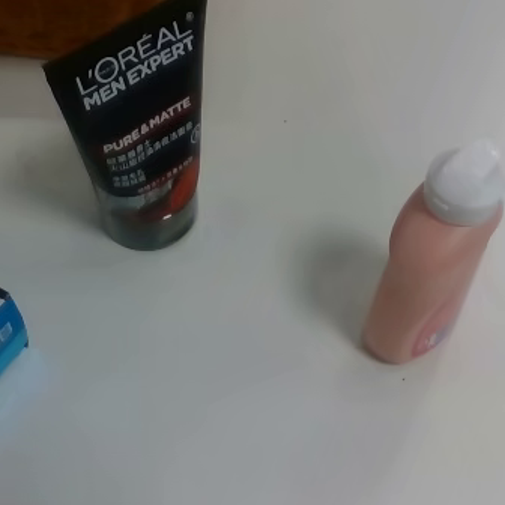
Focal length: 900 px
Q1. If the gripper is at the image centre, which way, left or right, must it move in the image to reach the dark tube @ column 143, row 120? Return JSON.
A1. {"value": "left"}

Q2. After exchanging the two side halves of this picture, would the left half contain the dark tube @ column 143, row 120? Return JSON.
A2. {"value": "no"}

